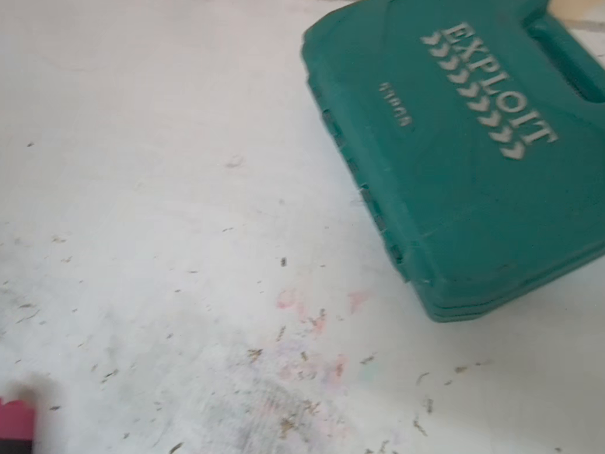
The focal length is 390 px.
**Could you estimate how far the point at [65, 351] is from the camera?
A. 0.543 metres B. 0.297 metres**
B. 0.297 metres

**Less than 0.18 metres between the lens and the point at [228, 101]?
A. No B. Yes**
A. No

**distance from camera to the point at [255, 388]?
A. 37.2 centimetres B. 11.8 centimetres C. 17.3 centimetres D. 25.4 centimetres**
D. 25.4 centimetres

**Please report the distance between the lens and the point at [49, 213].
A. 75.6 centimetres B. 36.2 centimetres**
B. 36.2 centimetres

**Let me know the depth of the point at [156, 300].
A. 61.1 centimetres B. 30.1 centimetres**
B. 30.1 centimetres

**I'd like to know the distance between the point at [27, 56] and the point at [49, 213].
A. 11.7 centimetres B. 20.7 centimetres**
B. 20.7 centimetres

